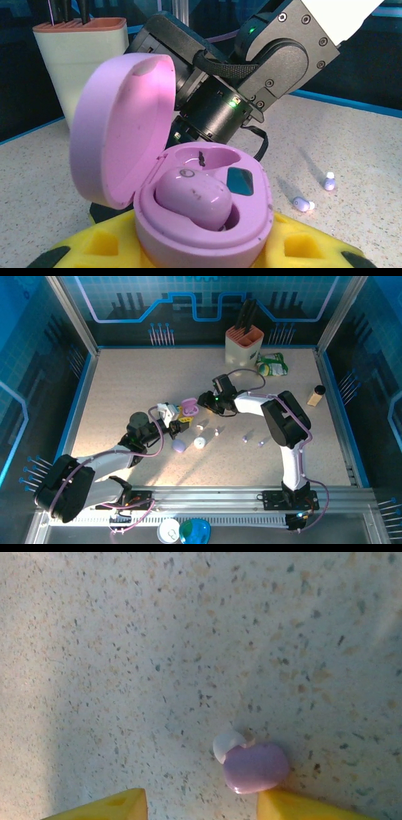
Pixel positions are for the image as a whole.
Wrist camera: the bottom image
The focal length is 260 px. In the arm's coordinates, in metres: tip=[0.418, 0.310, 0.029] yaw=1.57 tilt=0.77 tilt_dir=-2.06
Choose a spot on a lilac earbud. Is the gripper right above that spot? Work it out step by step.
Lilac earbud: at (254, 768)
Spot straight below the gripper: (226, 787)
Offset right in the picture: about 0.015 m
Offset up in the picture: about 0.014 m
Picture right, in the arm's axes = (cos(yaw), sin(yaw)) = (cos(1.57), sin(1.57)) = (0.001, 1.000)
Picture up, in the arm's axes = (-sin(yaw), cos(yaw)) = (-1.000, 0.001)
Move = offset right * picture right + offset up * picture up = 0.015 * (0.001, 1.000) + 0.014 * (-1.000, 0.001) = (-0.014, 0.015) m
New position = tip + move = (0.418, 0.310) + (-0.014, 0.015) = (0.404, 0.325) m
Distance to move = sqrt((-0.014)^2 + 0.015^2) = 0.021 m
Lined up (within 0.02 m)? 0.021 >= 0.02, so no
